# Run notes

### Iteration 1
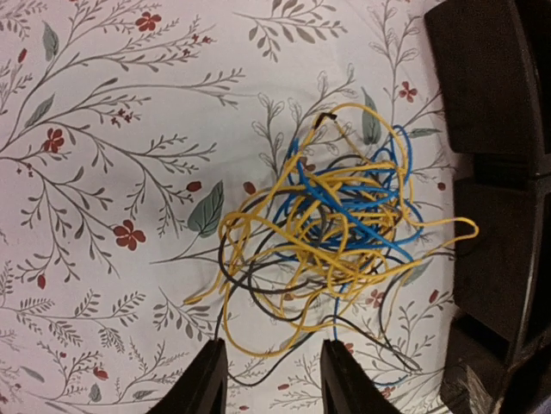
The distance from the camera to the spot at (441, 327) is 8 inches.
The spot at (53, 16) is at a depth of 5 inches.

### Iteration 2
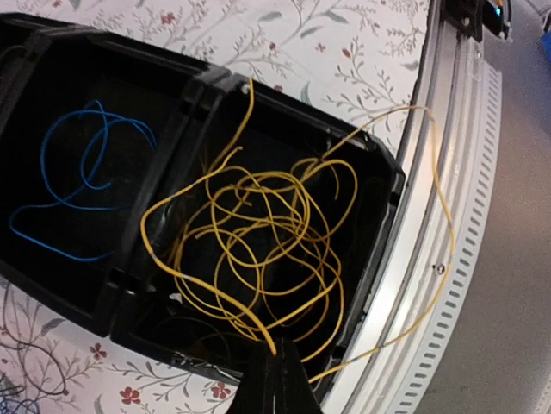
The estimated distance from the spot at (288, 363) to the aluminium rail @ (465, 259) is 10 inches.
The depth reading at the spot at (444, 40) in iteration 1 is 6 inches.
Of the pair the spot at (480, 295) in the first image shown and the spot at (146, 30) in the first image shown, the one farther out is the spot at (480, 295) in the first image shown.
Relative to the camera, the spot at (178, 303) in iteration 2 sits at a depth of 8 inches.
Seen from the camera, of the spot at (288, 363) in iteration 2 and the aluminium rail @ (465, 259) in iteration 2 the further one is the aluminium rail @ (465, 259) in iteration 2.
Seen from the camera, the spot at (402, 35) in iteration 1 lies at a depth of 6 inches.
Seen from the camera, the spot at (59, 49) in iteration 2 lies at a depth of 5 inches.
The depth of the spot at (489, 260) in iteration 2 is 10 inches.
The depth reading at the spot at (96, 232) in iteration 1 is 6 inches.
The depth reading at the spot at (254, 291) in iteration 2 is 8 inches.
